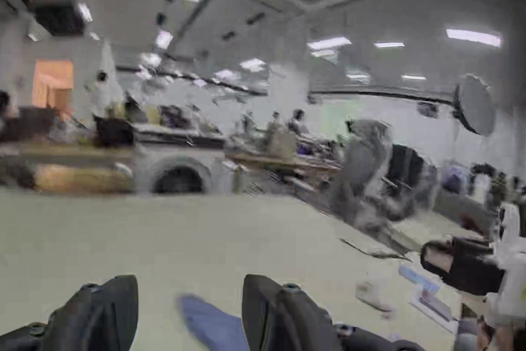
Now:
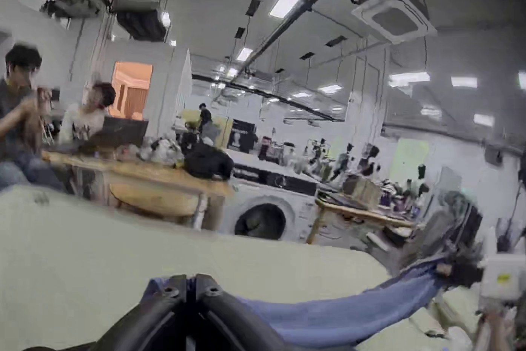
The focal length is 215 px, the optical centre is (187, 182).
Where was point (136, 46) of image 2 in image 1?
[56, 44]
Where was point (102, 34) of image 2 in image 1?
[22, 35]
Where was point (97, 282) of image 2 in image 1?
[3, 236]
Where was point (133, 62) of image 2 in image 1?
[53, 60]
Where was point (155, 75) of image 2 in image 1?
[76, 72]
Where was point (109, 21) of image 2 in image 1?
[28, 20]
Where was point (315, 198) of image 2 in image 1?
[225, 152]
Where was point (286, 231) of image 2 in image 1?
[203, 190]
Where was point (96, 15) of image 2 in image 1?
[15, 15]
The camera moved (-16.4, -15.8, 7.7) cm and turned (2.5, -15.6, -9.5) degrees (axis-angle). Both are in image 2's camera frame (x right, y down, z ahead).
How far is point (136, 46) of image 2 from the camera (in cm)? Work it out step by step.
In image 1: (56, 44)
Lens distortion: too large to triangulate
Depth by eye ~ 515.1 cm
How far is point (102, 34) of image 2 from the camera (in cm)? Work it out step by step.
In image 1: (22, 35)
Lens distortion: too large to triangulate
Depth by eye ~ 465.3 cm
